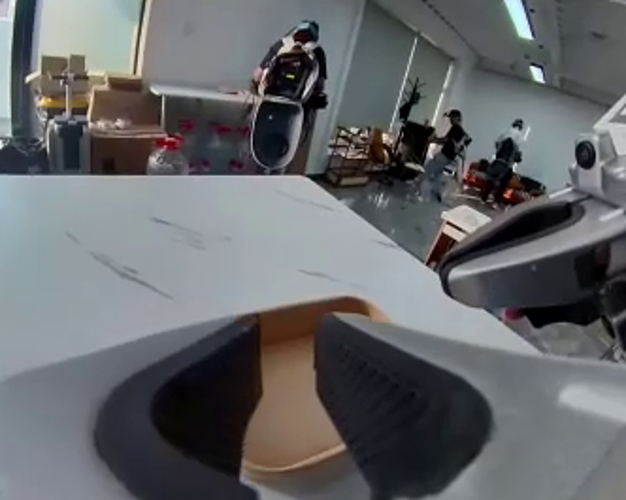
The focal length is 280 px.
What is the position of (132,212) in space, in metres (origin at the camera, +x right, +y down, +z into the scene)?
(-0.262, -0.045, 0.367)

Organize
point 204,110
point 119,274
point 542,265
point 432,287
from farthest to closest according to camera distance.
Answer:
point 204,110
point 432,287
point 119,274
point 542,265

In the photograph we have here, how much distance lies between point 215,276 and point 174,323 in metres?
0.081

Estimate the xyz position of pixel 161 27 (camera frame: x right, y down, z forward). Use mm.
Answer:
(-1150, -1639, 1526)

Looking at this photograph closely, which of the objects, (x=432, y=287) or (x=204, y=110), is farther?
(x=204, y=110)

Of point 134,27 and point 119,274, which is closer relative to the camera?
point 119,274

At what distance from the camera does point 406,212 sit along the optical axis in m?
3.394

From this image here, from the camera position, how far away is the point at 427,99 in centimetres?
439.0

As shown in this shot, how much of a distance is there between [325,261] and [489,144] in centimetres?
591.0

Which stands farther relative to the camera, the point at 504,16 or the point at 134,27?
the point at 504,16

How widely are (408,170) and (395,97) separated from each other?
1161 millimetres

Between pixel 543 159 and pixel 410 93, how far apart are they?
2.832 metres

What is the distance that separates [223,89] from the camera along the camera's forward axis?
81.23 inches

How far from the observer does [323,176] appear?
361.8 cm

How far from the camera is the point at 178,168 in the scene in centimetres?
141.5

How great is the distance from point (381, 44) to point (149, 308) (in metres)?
4.114

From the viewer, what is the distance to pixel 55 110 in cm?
133.6

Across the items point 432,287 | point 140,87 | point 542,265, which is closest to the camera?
point 542,265

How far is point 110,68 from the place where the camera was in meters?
1.652

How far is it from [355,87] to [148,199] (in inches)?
140.75

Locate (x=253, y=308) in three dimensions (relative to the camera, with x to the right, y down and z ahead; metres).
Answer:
(-0.062, 0.064, 0.307)

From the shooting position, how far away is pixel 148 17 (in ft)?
4.697

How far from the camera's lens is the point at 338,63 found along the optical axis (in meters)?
2.750
